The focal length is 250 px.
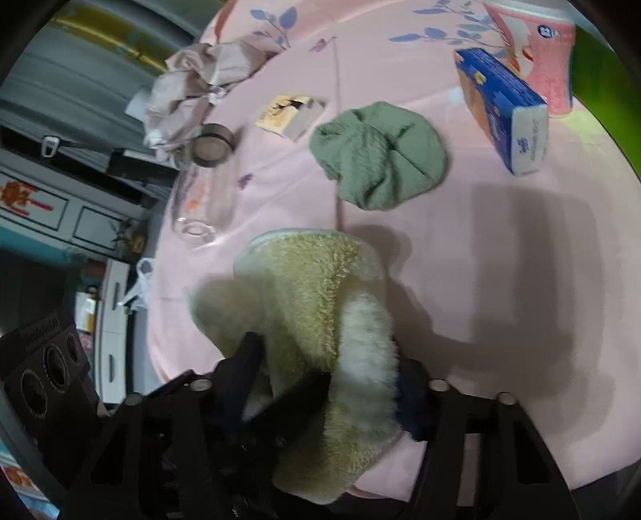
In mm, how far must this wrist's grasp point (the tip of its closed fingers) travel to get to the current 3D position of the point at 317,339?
36

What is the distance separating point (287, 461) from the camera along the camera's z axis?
7.9 cm

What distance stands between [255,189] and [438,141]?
0.602ft

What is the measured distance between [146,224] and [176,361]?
7.307 ft

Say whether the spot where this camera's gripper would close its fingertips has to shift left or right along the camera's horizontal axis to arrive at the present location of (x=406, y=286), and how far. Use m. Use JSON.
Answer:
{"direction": "right", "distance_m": 0.046}

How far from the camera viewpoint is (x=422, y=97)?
0.15 m

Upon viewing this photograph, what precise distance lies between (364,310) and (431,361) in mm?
50

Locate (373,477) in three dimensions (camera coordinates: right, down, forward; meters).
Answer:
(0.032, 0.119, 0.105)

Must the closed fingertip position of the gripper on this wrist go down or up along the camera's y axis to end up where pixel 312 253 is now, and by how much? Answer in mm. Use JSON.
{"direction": "up", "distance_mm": 45}

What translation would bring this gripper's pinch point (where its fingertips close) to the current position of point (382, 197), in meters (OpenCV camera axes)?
(0.035, -0.079, 0.001)

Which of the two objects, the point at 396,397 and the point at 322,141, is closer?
the point at 396,397

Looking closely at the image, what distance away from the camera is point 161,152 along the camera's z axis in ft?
1.60

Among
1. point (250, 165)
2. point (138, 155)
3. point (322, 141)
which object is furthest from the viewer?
point (138, 155)

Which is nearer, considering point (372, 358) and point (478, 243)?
point (372, 358)

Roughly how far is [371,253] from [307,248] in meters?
0.03

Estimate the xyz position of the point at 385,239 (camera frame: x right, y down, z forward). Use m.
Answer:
(0.040, -0.021, 0.143)

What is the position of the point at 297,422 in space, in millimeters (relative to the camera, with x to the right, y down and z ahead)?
(-9, 59, 86)

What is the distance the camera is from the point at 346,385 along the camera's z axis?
0.09 meters

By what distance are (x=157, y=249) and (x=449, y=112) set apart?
462mm

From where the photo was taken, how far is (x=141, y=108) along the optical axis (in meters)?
0.68

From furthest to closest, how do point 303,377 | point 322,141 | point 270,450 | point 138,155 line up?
1. point 138,155
2. point 322,141
3. point 303,377
4. point 270,450

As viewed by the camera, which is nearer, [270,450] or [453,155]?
[270,450]

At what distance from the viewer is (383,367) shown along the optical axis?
0.09m

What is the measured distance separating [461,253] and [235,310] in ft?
0.40

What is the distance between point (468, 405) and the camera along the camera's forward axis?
65 mm

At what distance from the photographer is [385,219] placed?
0.478 ft

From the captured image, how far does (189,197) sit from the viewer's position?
344 mm
